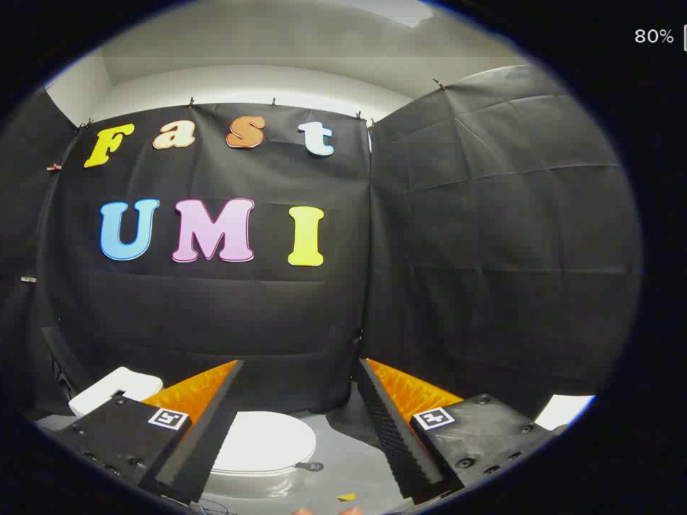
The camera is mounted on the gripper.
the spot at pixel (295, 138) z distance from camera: 110.7 cm
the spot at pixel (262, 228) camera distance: 97.9 cm
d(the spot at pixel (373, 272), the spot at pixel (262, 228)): 58.7 cm
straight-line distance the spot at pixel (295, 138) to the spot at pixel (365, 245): 76.7 cm
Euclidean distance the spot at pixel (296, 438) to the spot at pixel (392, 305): 77.0 cm
